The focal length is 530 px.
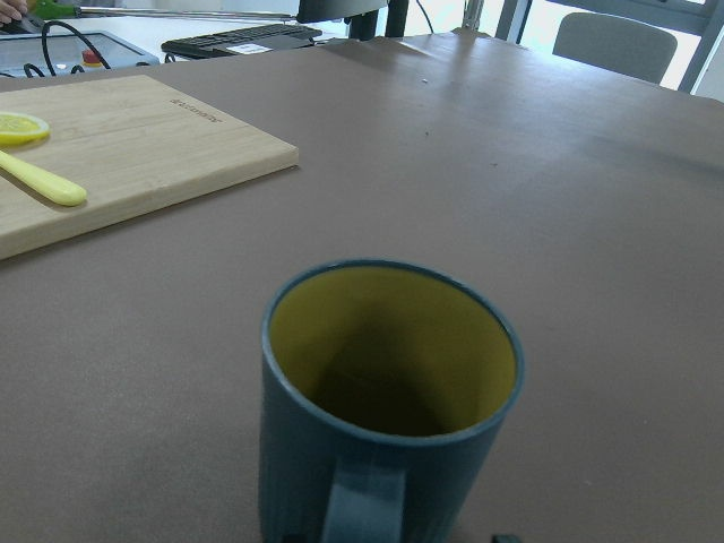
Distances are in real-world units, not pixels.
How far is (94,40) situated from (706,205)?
1044 millimetres

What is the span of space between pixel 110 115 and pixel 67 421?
33.6cm

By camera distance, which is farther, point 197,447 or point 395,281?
point 197,447

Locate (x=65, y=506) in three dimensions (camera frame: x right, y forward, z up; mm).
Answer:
(-113, 199, -88)

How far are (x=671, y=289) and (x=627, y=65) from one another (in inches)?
78.61

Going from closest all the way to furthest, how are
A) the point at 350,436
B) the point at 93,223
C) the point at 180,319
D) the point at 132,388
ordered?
the point at 350,436, the point at 132,388, the point at 180,319, the point at 93,223

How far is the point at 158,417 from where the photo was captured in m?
0.239

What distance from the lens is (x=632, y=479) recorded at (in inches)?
9.90

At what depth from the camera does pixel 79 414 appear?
233mm

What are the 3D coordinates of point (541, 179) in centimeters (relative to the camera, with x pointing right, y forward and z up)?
(19.0, 55.8, 10.1)

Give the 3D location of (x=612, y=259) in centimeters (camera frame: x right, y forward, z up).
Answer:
(20.6, 43.3, 1.2)

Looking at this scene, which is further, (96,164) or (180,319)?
(96,164)

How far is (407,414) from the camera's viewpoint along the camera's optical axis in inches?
8.67

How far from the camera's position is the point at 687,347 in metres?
0.347

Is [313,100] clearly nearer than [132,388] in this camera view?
No

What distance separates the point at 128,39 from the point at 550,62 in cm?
92.1

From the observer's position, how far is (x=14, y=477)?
0.673 feet

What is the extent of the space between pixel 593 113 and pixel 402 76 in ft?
1.004

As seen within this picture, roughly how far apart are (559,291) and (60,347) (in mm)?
317

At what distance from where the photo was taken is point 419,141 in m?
0.596

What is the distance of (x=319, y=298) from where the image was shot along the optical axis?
0.620 feet

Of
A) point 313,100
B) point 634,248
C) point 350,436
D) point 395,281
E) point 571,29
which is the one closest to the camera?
point 350,436

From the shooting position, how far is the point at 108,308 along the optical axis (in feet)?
0.960
